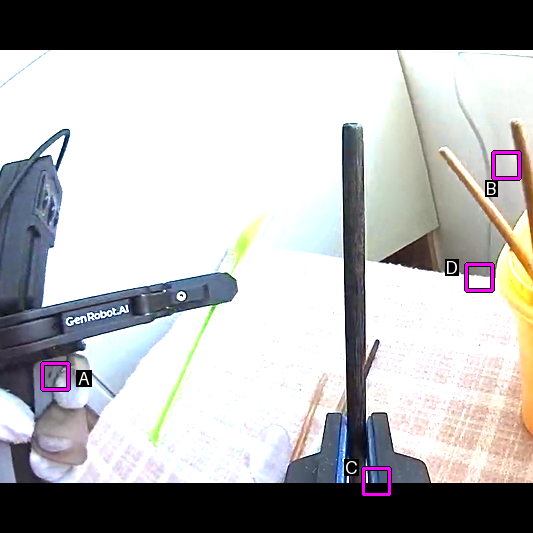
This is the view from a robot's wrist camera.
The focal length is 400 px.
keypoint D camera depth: 33.7 cm
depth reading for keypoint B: 40.6 cm
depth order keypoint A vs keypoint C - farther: keypoint A
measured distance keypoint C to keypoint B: 45.2 cm
